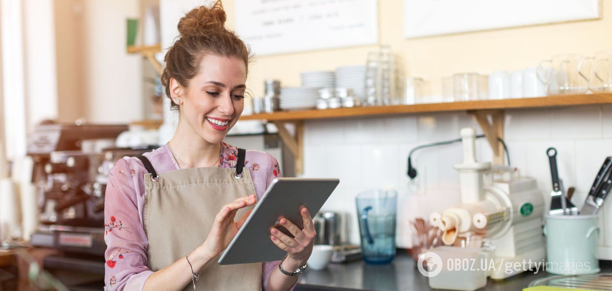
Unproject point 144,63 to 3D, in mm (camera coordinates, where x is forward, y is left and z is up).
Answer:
(3947, 1093, 557)

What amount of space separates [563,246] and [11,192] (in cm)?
239

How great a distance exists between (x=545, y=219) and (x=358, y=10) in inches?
42.1

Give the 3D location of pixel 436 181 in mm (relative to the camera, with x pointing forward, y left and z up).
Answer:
(2275, -509, -140)

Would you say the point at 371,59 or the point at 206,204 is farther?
the point at 371,59

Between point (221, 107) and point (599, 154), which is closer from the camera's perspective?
point (221, 107)

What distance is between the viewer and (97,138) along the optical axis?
2881 mm

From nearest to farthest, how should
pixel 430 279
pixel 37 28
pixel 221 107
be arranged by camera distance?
pixel 221 107
pixel 430 279
pixel 37 28

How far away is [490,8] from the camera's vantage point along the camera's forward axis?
6.81 feet

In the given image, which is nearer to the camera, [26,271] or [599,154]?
[599,154]

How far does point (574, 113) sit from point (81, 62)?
10.9ft

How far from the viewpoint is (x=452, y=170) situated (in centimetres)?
224

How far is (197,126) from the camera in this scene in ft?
4.46

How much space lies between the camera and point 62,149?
2.75 m

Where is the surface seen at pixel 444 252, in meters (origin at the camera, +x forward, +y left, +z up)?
(1.84, -0.44, -0.34)

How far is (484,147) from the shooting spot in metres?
2.16

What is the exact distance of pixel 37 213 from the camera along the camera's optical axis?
280 cm

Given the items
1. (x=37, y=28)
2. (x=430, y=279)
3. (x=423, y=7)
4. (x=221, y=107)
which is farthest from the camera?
(x=37, y=28)

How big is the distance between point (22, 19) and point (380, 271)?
9.77 feet

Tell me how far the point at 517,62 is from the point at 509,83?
0.37 ft

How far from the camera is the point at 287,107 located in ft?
7.63

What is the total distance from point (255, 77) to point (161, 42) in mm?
562

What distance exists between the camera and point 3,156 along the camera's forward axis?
299 cm
